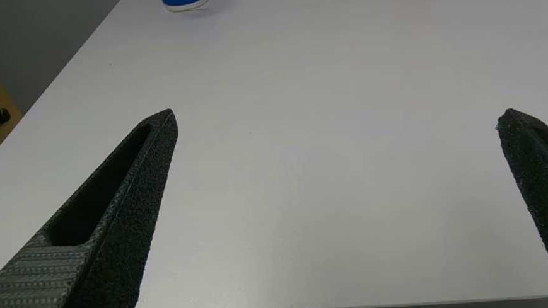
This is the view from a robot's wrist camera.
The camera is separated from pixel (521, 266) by 21.5 centimetres.
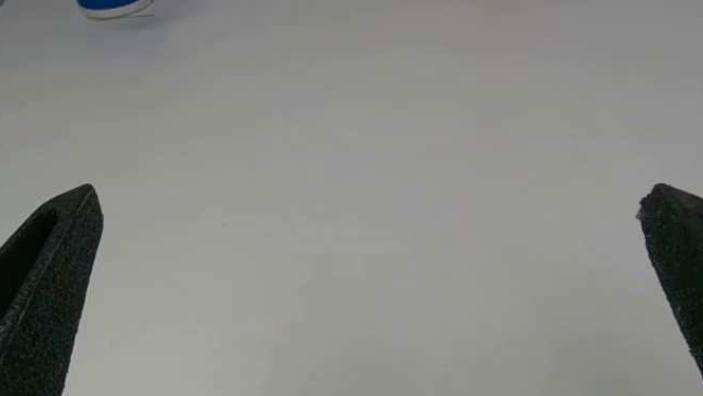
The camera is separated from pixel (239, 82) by 43.7 centimetres.
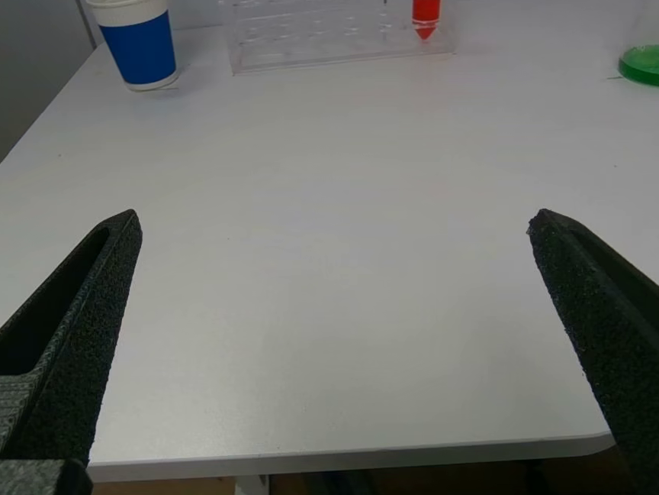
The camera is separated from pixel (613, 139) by 38.7 centimetres.
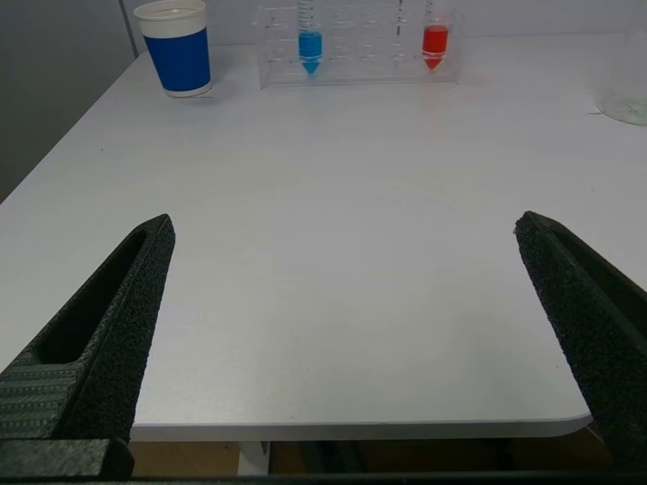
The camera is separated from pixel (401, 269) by 29.6 centimetres.
